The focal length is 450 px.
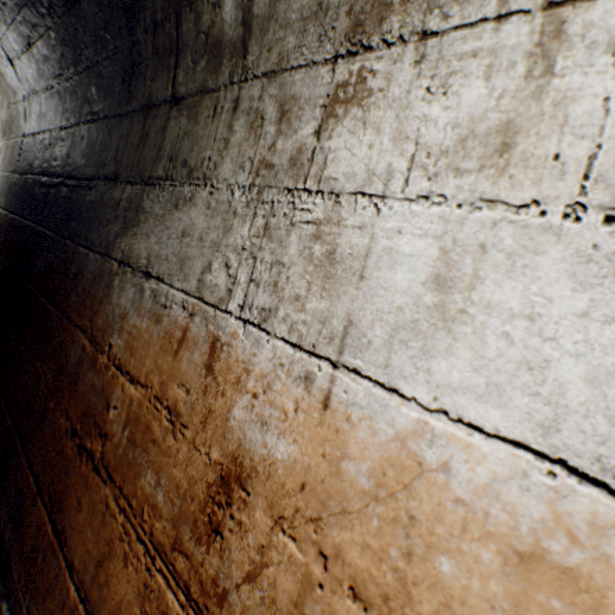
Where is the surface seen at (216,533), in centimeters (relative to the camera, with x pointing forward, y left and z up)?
(106, 21, -50)

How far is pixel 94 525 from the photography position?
1453 millimetres

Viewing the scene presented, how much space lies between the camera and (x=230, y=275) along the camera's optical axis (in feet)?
3.90

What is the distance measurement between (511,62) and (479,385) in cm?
53

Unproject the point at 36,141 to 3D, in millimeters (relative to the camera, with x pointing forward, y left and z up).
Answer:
(3217, 2158, 1318)

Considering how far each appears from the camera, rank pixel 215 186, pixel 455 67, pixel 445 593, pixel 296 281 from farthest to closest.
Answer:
pixel 215 186
pixel 296 281
pixel 455 67
pixel 445 593

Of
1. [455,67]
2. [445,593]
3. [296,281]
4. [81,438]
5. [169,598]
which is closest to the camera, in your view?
[445,593]

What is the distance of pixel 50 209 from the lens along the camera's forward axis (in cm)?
256

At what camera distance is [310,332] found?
38.0 inches

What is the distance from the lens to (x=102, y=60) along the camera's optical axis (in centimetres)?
213

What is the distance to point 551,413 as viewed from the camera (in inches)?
25.8

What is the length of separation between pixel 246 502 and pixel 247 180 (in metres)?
0.80

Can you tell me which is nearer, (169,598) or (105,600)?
(169,598)

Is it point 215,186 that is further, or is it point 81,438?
point 81,438

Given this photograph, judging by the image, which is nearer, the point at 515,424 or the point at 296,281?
the point at 515,424

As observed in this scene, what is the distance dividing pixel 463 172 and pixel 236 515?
0.84 m

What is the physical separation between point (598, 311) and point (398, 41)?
0.65m

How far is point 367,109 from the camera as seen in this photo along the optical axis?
3.10 ft

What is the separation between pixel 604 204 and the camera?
642 mm

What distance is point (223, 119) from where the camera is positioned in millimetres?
1341

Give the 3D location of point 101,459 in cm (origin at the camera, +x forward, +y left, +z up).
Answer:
(150, 70, -50)

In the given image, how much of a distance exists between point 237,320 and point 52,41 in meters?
2.72

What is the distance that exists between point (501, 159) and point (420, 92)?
23cm
